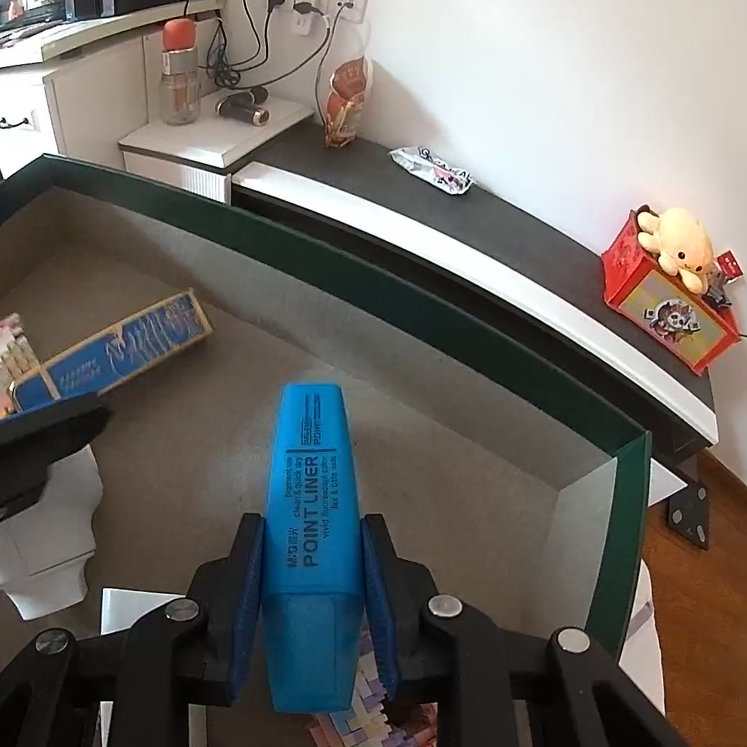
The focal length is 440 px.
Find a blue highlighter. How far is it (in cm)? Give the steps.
Location: (311, 549)
Endpoints: (264, 548), (360, 548)
Size in pixels = 360 − 264 = 96 px
Actual size ≈ 2.4 cm
Depth = focal length × actual size / size in pixels = 440 × 2.4 / 96 = 11.0 cm
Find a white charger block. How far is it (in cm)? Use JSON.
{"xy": [123, 606], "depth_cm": 8.9}
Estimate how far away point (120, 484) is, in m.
0.142
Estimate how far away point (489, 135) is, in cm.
77.1
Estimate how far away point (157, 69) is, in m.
0.691
